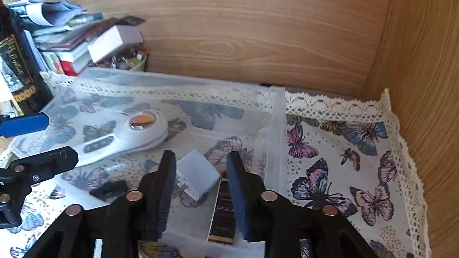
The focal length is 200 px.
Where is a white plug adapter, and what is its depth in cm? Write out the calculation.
Pixel: (197, 175)
Endpoints: (184, 184), (209, 161)
Size in the image = √((209 − 184)² + (184 − 161)²) = 34 px
Actual size ≈ 3.0 cm
Distance from the camera = focal length × actual size / size in the image = 200 × 3.0 / 34 = 17.6 cm
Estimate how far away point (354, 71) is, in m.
0.288
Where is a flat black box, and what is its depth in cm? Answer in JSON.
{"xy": [223, 215], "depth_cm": 16.3}
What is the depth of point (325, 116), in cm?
25.8
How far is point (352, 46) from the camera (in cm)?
26.4
